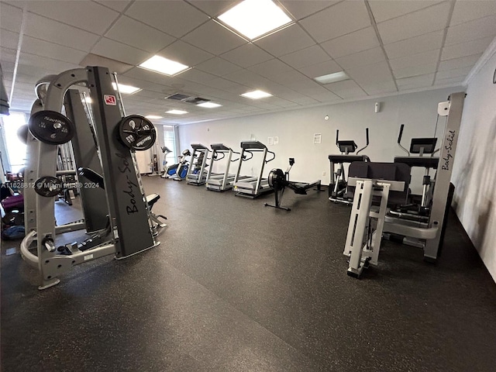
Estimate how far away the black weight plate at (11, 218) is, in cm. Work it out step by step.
Edges: (1, 219), (24, 219)
True size ≈ 35.7 cm
Apparent size = 24 - 1 = 23 px
Focal length ≈ 200 px
Distance from the camera = focal length × true size / apparent size = 200 × 35.7 / 23 = 310.4 cm
